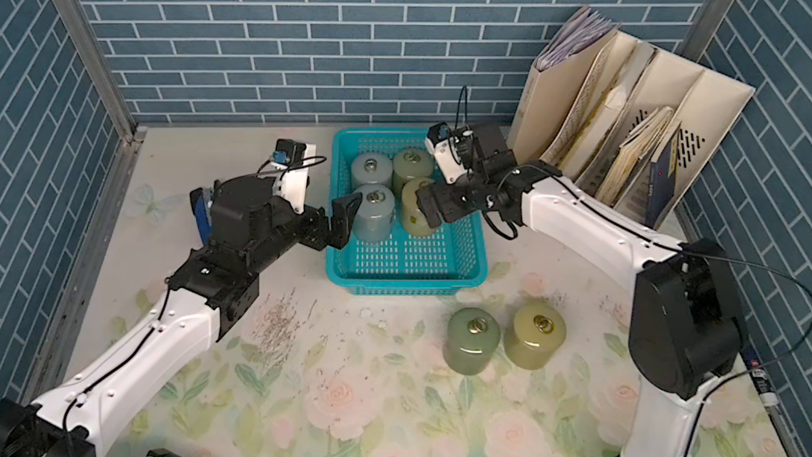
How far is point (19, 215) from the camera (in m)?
0.890
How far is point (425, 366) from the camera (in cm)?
89.7
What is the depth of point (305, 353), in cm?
90.8
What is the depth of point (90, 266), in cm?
103.4
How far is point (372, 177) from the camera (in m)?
1.037
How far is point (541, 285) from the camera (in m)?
0.992
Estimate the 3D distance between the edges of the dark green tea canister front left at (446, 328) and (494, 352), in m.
0.083
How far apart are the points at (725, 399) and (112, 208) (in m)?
1.153
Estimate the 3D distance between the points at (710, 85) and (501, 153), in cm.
49.1
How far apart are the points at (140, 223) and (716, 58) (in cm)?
116.3
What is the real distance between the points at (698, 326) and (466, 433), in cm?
42.5
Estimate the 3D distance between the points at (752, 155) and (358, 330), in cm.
74.6
